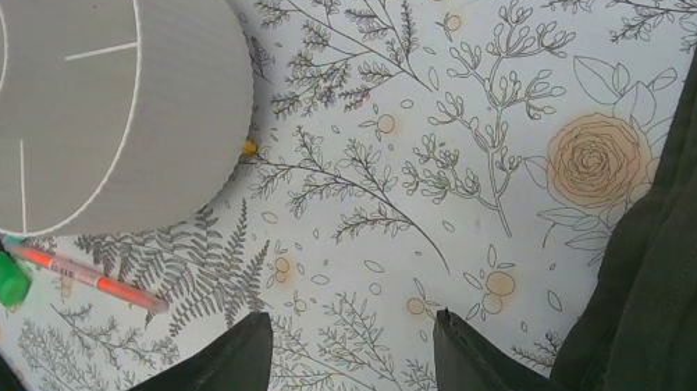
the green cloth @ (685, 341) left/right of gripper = Right
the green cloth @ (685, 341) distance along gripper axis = 17 mm
